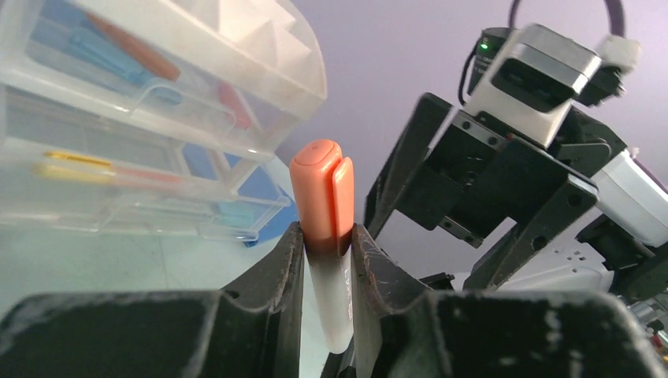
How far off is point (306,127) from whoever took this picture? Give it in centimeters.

About 77.2 cm

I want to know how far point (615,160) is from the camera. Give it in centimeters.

About 32.9 cm

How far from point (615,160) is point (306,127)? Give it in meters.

About 0.571 m

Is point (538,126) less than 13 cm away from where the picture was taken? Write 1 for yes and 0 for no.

0

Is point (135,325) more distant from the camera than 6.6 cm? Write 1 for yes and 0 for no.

0

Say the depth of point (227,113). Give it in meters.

About 0.306 m

